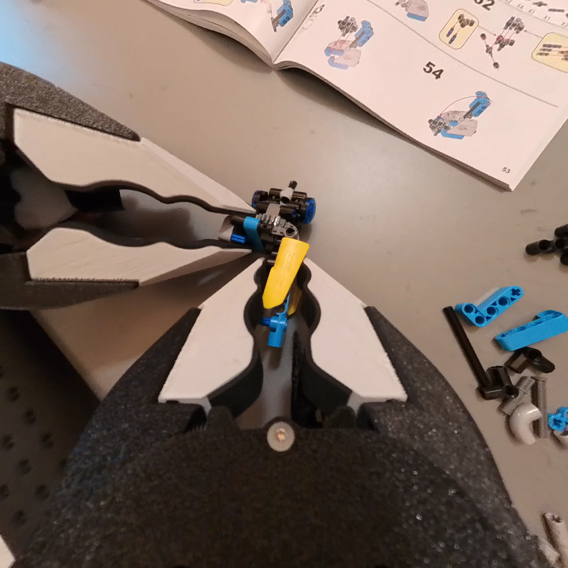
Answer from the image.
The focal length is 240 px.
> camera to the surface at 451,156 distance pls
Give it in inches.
5.9 inches
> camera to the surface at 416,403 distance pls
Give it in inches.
2.4 inches
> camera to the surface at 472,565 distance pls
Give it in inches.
1.4 inches
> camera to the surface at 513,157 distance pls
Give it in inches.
5.7 inches
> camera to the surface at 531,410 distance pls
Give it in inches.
5.0 inches
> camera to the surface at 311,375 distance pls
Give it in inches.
2.8 inches
